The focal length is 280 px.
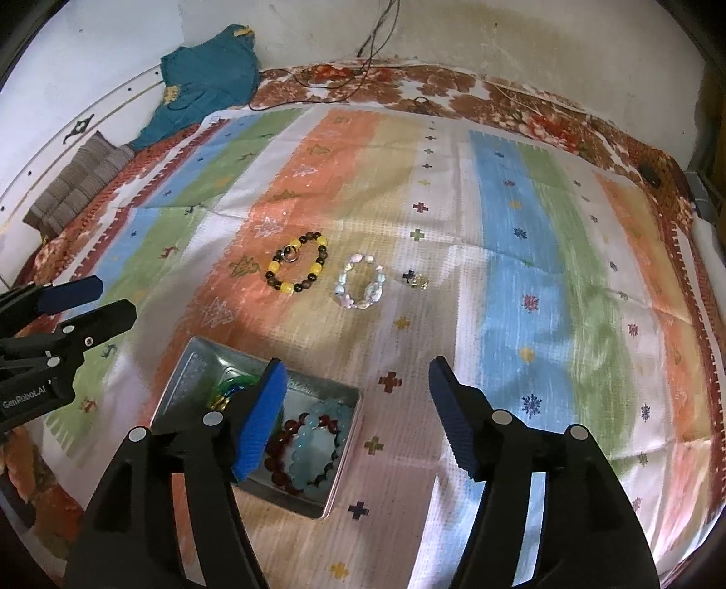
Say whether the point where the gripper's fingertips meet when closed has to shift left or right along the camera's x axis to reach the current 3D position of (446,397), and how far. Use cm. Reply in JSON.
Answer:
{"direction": "right", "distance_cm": 3.0}

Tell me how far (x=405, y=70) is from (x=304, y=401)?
0.92 meters

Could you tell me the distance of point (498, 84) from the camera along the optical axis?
584 millimetres

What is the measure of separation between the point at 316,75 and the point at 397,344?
2.943 feet

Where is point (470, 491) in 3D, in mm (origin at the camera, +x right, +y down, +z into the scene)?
(86, 155, 169)

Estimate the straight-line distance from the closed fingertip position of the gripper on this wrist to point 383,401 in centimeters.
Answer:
11.0

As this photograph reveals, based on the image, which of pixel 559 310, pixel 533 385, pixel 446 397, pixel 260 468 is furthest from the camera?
pixel 559 310

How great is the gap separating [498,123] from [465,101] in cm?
11.1

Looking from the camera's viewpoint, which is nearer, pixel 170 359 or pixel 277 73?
pixel 170 359

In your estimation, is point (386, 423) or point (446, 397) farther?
point (386, 423)

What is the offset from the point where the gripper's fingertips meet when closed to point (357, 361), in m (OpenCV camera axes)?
(-0.005, 0.022, 0.117)

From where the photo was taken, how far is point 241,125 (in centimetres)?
55.7

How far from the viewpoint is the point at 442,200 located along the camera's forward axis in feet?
1.17

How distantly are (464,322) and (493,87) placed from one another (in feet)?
2.53

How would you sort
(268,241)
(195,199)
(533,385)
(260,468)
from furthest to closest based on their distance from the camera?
1. (195,199)
2. (268,241)
3. (533,385)
4. (260,468)

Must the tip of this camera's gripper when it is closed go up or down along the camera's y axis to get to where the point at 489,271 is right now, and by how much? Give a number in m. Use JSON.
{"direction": "up", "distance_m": 0.064}

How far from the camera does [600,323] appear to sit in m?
0.25

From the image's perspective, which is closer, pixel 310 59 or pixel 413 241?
pixel 413 241

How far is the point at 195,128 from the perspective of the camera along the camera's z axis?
1.954 ft

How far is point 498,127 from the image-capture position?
0.54 meters

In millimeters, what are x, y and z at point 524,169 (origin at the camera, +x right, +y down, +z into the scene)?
(310, -243, 427)

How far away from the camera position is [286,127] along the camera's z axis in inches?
19.87

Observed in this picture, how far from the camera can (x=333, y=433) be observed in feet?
0.67

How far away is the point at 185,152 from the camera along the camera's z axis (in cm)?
50.9

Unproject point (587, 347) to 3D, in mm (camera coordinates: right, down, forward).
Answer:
(256, 59, 237)

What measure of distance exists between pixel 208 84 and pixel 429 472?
1.07m

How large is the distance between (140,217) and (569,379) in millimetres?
676
